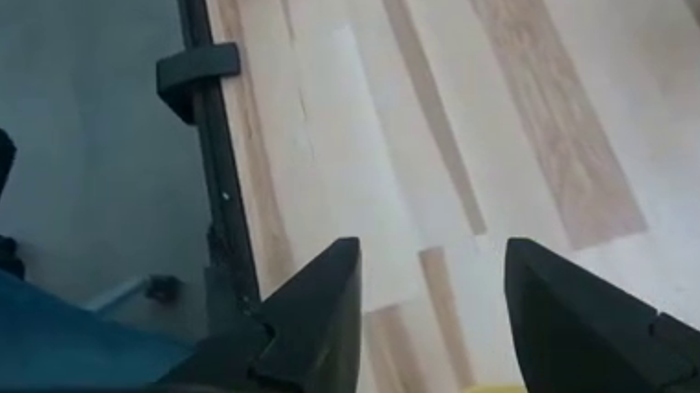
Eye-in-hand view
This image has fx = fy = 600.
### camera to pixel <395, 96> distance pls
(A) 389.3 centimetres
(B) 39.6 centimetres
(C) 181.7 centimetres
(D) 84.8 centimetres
B

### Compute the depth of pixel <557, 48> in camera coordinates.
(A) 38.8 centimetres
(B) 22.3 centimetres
A

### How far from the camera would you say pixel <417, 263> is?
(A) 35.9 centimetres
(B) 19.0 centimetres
A

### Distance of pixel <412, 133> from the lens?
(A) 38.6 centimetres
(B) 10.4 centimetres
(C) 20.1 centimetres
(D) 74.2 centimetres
A

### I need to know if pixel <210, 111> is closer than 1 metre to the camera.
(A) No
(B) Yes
B

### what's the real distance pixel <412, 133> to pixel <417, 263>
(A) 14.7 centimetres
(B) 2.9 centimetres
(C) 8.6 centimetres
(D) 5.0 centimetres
C

